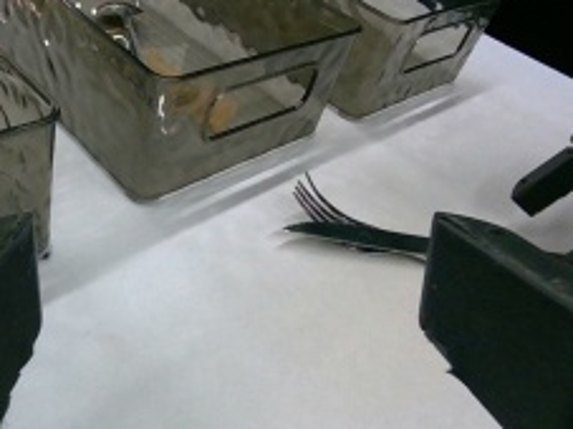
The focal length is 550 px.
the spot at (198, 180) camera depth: 30.1cm.
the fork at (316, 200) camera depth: 32.6cm.
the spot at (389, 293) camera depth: 28.9cm.
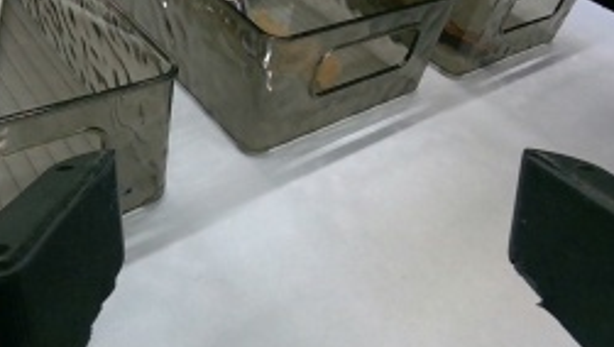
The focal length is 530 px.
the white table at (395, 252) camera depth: 26.8cm.
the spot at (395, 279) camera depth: 25.6cm.
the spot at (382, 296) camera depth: 24.8cm.
